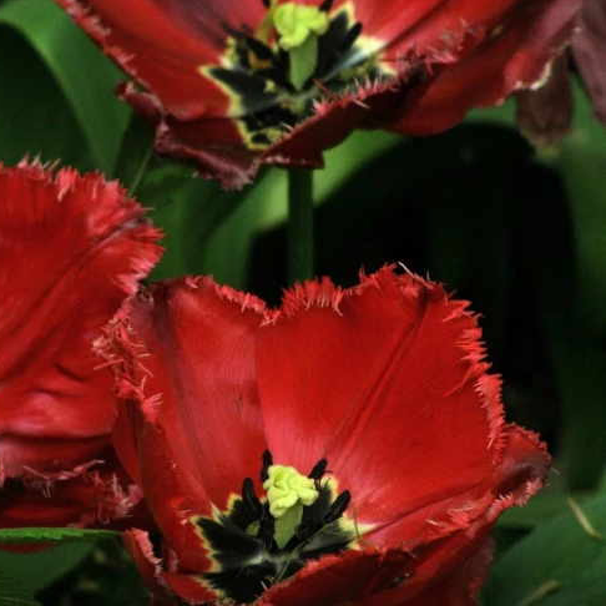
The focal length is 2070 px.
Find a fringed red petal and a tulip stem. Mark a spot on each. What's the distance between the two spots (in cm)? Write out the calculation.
Fringed red petal: pixel (31, 298), depth ≈ 39.8 cm
Tulip stem: pixel (301, 226), depth ≈ 43.9 cm
Difference across the image ≈ 5.6 cm
Depth difference = 43.9 − 39.8 = 4.1 cm
Straight-line distance = √(difference across the image² + depth difference²) = √(5.6² + 4.1²) = 6.9 cm
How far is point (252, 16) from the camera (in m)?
0.478
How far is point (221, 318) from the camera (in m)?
0.374
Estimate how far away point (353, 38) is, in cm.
46.4
